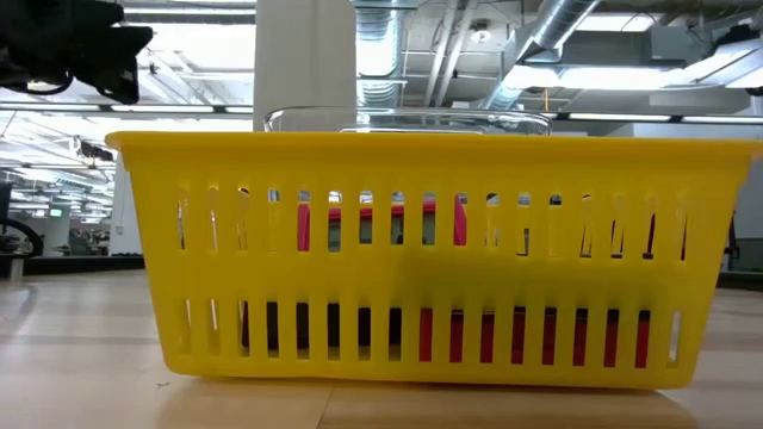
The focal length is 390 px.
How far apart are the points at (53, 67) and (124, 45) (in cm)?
7.0
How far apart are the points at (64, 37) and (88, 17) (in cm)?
2.4
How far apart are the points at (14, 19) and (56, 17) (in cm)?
2.5
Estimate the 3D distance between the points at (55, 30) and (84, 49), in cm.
6.6
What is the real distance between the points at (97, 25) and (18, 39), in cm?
5.3
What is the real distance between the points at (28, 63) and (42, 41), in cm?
5.0
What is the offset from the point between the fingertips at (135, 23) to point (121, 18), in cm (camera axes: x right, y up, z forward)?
-0.1, -0.4, -1.7
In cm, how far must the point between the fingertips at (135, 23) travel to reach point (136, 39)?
1.9
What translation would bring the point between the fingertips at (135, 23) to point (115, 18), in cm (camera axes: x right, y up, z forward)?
-0.4, -0.5, -1.9
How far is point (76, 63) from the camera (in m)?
0.359
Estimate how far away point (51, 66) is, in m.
0.351
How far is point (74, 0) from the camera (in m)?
0.301
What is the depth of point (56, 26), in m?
0.299
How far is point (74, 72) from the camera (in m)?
0.358
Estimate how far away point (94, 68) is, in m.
0.351
